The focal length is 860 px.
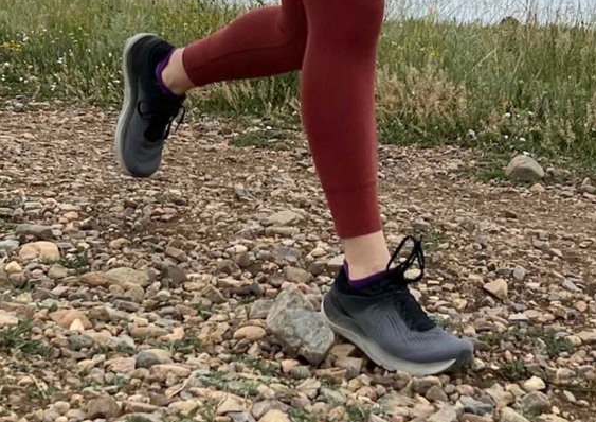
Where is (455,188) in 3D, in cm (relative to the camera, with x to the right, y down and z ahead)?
(67, -10, 364)

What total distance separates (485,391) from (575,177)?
220 cm

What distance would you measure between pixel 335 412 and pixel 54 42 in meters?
4.82

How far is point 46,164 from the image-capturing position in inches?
141

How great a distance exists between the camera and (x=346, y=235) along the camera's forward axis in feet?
6.33

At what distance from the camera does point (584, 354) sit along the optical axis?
6.70 ft

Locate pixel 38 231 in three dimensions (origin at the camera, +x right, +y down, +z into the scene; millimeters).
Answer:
(-796, 63, 2641)

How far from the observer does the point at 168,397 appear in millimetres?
1675

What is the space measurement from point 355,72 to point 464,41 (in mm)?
3946

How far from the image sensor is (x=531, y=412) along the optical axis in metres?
1.76

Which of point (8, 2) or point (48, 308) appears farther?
point (8, 2)

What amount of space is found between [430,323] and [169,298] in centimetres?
70

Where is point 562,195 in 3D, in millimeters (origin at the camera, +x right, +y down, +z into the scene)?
(1102, -64, 3570)

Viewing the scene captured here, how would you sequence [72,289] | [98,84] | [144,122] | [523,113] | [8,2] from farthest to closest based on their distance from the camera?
[8,2] → [98,84] → [523,113] → [144,122] → [72,289]

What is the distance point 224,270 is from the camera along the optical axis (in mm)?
2456

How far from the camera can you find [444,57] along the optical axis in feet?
17.3

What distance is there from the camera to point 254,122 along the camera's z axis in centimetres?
461

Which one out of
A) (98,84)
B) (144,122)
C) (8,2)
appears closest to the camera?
(144,122)

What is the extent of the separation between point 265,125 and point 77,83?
139 cm

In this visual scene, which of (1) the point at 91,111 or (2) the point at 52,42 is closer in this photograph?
(1) the point at 91,111

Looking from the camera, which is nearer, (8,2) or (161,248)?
(161,248)

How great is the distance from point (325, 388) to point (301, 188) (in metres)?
1.75

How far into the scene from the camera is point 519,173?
3.74 meters
